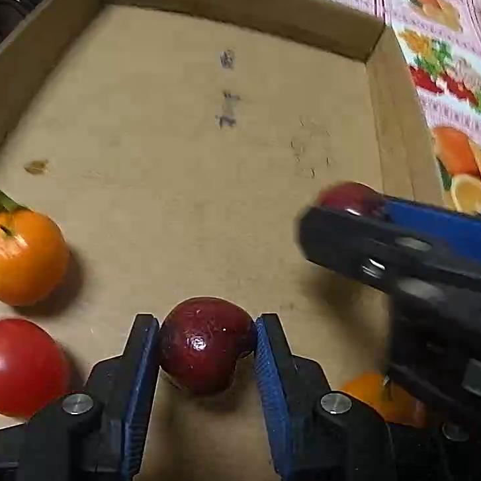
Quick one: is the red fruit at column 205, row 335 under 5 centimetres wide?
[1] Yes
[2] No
1
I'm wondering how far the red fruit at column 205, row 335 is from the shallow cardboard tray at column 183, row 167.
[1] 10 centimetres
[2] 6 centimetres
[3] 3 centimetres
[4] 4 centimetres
1
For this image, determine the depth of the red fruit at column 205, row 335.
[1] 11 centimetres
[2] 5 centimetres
1
